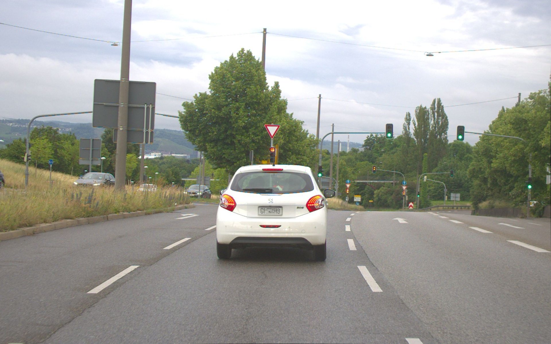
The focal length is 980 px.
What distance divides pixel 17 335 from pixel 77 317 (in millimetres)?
964

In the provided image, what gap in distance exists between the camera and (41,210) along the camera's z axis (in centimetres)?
2097

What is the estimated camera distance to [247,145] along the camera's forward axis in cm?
6162

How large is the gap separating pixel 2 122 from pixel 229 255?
5888cm

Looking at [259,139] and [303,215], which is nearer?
[303,215]

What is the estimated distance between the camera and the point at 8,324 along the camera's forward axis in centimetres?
868

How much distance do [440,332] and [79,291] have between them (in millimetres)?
4277

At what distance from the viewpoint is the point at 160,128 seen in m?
37.0

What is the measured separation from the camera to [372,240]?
19.5 metres

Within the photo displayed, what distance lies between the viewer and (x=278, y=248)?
14548 millimetres

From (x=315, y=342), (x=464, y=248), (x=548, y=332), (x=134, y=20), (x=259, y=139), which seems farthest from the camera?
(x=259, y=139)

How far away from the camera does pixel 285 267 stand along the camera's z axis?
45.1 feet

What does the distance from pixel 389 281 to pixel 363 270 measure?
1.42m

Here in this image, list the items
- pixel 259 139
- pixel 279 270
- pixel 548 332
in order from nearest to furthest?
pixel 548 332, pixel 279 270, pixel 259 139

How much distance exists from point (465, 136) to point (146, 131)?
120ft

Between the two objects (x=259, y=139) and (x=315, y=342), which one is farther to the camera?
(x=259, y=139)

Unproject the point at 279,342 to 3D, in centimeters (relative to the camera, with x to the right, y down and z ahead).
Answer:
(5, 142, 807)

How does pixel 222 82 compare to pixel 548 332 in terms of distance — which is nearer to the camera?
pixel 548 332

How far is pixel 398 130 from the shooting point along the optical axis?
228ft

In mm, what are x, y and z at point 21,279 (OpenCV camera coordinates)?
(-3071, 1347, 11956)

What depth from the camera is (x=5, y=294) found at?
35.2ft

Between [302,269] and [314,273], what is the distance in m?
0.61

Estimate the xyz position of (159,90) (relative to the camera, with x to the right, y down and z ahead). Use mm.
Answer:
(-4314, -2910, 36988)
